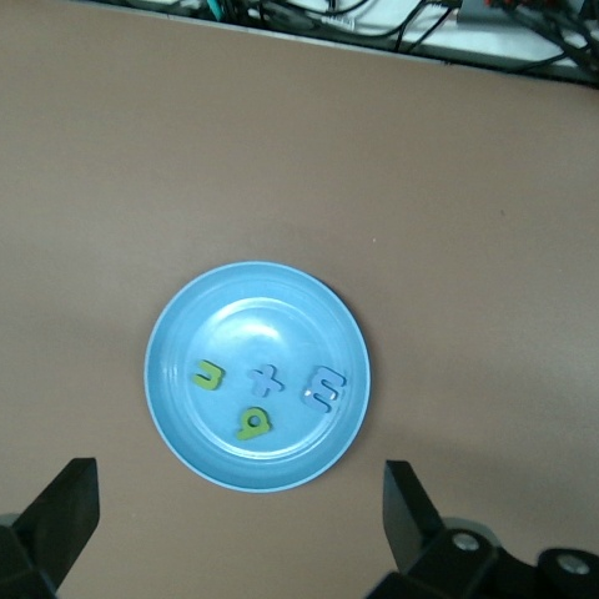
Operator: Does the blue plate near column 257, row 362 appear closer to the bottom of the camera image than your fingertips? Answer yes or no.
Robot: no
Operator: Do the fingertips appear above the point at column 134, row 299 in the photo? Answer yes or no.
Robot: no
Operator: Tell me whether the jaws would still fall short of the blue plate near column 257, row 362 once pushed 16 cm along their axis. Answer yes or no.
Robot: yes
